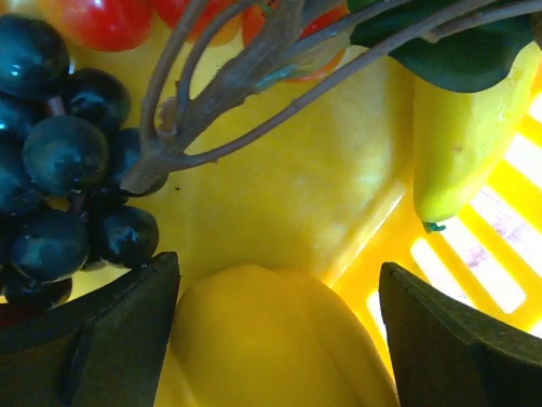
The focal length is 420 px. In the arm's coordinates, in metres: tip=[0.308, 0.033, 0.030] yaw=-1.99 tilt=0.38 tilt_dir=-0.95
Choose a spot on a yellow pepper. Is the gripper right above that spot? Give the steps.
Yellow pepper: pixel (275, 381)
Spot straight below the gripper: (276, 265)
Offset right in the image ≈ -0.008 m
Offset up in the image ≈ -0.001 m
Image right, in the arm's axes = (cos(yaw), sin(yaw)) = (cos(-1.99), sin(-1.99)) = (-0.407, -0.913)
Image up, in the arm's axes = (-sin(yaw), cos(yaw)) = (0.913, -0.407)
Move = offset right × image right + offset up × image up = -0.008 × (-0.407, -0.913) + (-0.001) × (0.913, -0.407) = (0.002, 0.008) m
Target = tip + move = (0.308, 0.033) + (0.002, 0.008) = (0.310, 0.041) m
Distance to move = √(0.002² + 0.008²) = 0.008 m
Lined up (within 0.02 m)? 0.008 < 0.02, so yes
